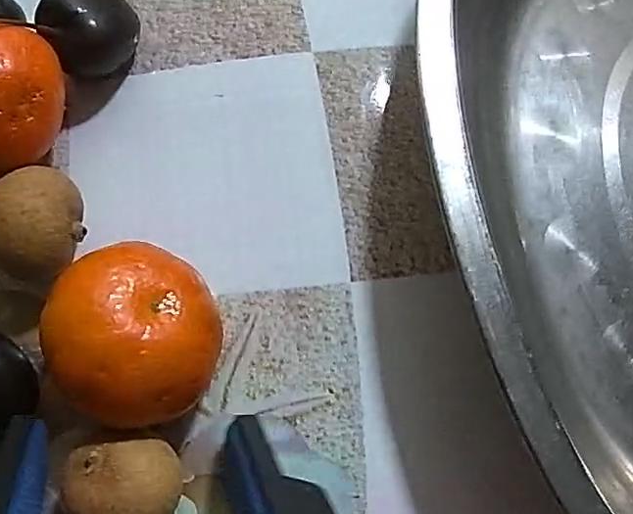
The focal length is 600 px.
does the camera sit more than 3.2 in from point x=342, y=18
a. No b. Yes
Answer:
b
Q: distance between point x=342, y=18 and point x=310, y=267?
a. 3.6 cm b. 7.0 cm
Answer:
b
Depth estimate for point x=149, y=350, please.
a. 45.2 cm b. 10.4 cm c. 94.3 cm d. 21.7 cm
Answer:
b
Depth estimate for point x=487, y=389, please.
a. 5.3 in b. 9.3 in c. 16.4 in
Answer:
a
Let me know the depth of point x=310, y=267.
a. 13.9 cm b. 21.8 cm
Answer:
a
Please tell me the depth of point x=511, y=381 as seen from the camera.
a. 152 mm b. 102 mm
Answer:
b
